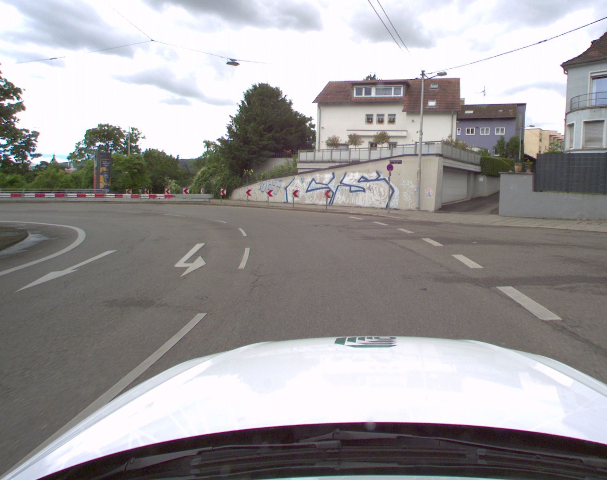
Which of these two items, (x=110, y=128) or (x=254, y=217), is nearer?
(x=254, y=217)

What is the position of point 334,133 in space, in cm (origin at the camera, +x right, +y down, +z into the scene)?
(301, -995, 3466)

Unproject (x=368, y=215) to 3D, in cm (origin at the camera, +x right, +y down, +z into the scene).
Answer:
(362, -133, 2003)

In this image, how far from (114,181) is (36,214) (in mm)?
14887

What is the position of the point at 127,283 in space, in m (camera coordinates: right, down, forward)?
(-3.07, 0.73, 7.48)

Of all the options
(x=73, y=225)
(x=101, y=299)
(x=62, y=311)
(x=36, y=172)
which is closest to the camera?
(x=62, y=311)

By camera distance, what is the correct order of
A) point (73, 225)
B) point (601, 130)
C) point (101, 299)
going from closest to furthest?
point (101, 299) < point (601, 130) < point (73, 225)

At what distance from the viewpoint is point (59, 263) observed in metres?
10.5

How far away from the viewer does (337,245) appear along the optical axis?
10.9 m

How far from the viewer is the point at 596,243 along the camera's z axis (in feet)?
29.7

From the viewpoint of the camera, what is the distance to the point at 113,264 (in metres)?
9.83

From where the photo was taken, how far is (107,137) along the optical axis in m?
54.8

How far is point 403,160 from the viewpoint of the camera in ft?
75.6

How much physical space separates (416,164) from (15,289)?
19715 mm

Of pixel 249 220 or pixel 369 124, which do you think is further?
pixel 369 124

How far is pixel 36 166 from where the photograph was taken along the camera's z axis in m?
50.6

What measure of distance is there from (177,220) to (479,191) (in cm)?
2236

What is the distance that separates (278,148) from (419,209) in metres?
20.8

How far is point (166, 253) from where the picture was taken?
11.1 meters

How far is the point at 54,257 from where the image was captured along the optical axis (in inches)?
454

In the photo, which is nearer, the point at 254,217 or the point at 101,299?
the point at 101,299

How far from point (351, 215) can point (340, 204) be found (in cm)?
626

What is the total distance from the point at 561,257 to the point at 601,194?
10786 millimetres
